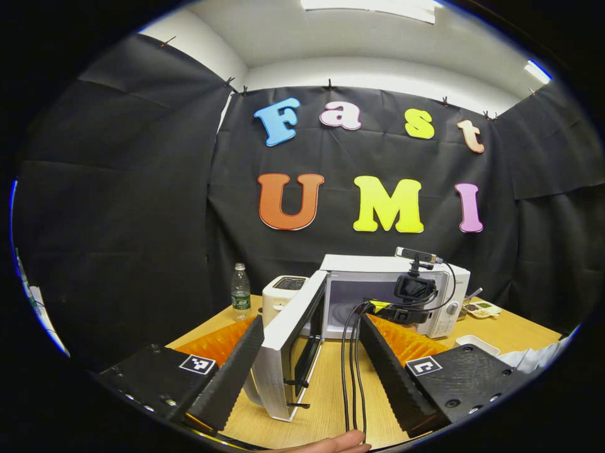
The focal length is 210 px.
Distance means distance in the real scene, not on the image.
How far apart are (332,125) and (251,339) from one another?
3.470ft

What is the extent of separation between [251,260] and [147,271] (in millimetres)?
468

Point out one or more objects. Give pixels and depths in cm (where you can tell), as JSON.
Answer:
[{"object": "small tray", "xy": [480, 308], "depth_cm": 47.2}, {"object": "microwave oven", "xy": [361, 289]}, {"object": "open door", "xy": [289, 343], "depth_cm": 15.9}, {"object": "wooden table", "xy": [327, 402]}, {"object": "white toaster", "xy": [283, 296], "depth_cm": 46.6}, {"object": "water bottle", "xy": [241, 292]}]

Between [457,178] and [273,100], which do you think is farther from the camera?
[273,100]

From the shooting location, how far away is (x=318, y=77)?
973 millimetres

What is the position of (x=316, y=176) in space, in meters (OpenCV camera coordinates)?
(0.062, -0.258, 0.887)

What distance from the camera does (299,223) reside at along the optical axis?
868 mm

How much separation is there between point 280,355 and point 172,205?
807 mm

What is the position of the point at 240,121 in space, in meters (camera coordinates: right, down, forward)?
(-0.351, -0.649, 0.929)

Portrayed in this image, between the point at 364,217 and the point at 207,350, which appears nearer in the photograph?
the point at 207,350

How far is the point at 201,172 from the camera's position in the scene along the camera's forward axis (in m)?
0.83

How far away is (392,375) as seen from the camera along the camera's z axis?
2.56 inches

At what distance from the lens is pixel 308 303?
24.8cm

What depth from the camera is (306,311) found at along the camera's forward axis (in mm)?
230

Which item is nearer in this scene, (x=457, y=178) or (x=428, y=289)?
(x=428, y=289)

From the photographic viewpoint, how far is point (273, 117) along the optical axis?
935 mm

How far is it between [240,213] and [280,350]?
0.81 m

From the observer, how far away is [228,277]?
0.88 metres
